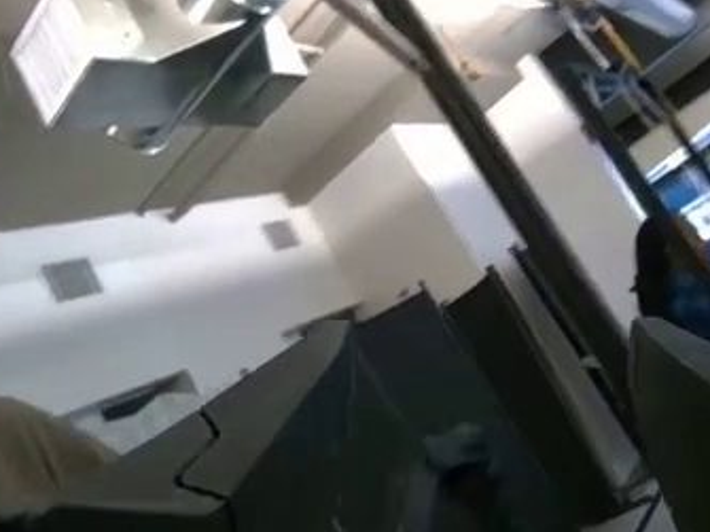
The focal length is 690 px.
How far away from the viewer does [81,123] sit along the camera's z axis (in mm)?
2198

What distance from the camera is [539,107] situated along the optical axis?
483.3cm

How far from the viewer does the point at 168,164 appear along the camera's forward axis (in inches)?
152.28

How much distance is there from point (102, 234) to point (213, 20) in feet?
6.83

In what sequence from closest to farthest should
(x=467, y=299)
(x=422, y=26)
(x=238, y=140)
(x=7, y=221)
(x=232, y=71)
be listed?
1. (x=422, y=26)
2. (x=232, y=71)
3. (x=7, y=221)
4. (x=238, y=140)
5. (x=467, y=299)

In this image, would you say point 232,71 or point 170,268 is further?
point 170,268

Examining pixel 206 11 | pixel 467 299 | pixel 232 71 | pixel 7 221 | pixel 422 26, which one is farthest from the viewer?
pixel 467 299

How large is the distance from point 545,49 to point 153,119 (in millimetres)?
3402

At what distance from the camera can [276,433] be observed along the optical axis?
71mm

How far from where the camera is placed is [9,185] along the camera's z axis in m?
3.30

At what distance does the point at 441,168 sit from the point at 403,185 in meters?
0.30

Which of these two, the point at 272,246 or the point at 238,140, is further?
the point at 272,246

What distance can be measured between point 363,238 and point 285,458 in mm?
4926

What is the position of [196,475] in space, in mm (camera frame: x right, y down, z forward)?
(-14, 18, 64)

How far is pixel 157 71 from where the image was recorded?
2175 mm

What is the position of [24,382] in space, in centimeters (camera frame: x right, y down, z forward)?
(-146.9, 51.8, 331.6)

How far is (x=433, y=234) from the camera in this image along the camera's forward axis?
15.178 ft

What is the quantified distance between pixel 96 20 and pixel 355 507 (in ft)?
6.98

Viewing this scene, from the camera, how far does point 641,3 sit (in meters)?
3.08

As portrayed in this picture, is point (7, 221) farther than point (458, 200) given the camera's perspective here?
No

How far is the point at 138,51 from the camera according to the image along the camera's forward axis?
6.781 ft

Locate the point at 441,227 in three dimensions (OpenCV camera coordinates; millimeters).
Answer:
(585, -257, 4573)

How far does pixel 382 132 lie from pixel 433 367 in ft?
6.51
